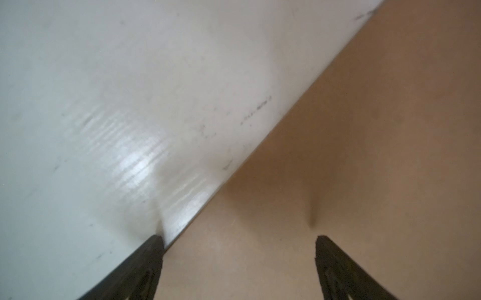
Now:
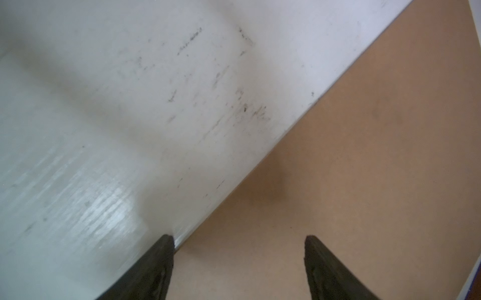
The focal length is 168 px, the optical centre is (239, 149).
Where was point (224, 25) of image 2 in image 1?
[296, 93]
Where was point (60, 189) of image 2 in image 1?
[124, 232]
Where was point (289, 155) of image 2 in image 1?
[333, 229]
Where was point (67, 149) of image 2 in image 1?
[131, 203]
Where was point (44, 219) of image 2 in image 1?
[111, 252]
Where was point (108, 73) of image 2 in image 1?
[173, 140]
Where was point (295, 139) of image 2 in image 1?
[344, 215]
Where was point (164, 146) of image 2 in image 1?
[212, 209]
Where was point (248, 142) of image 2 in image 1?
[293, 213]
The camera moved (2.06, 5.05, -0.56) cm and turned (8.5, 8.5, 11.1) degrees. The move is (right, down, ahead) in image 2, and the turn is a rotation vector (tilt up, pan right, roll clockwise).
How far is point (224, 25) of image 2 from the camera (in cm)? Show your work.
Same point in image 1: (296, 93)
Lens distortion: small, but non-square pixels can throw off triangulation
Depth ≈ 9.8 cm
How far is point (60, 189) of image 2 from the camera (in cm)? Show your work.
Same point in image 1: (124, 232)
Lens distortion: small, but non-square pixels can throw off triangulation
Depth ≈ 8.0 cm
